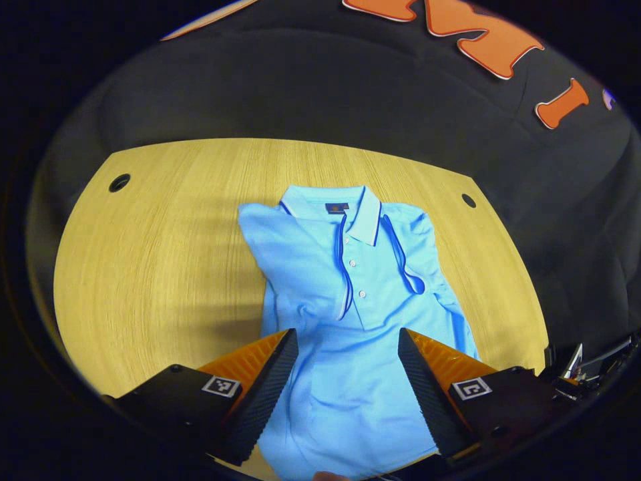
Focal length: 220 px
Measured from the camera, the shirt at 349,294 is 0.256 m away.
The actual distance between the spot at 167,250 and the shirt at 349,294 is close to 0.257 m.
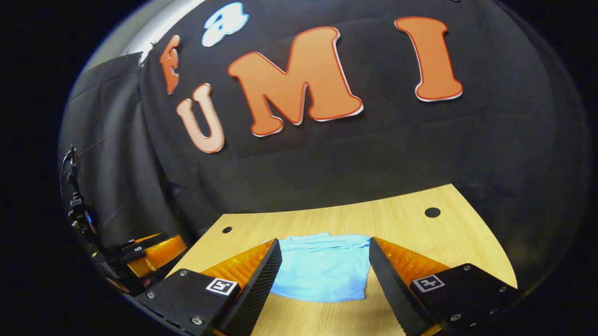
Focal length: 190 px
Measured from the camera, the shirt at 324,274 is 0.376 m away.
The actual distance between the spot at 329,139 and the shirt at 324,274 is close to 0.419 m.
